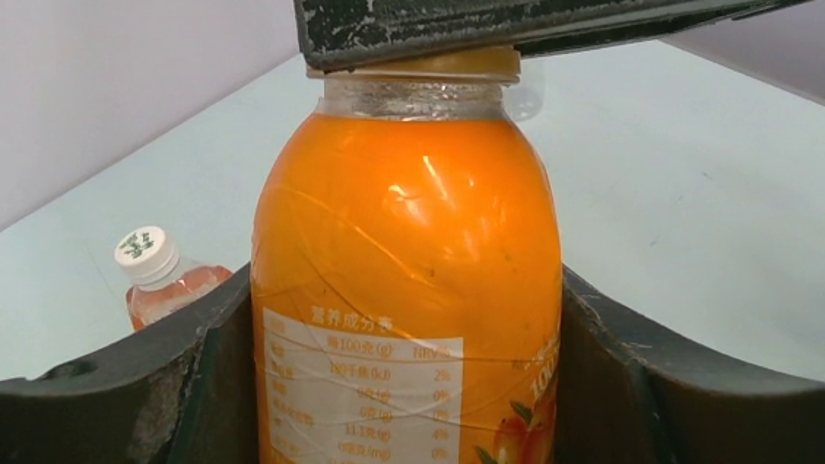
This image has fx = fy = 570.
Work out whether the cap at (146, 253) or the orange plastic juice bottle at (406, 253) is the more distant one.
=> cap
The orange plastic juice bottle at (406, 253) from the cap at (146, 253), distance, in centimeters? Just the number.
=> 26.4
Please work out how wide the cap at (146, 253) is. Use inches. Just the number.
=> 1.1
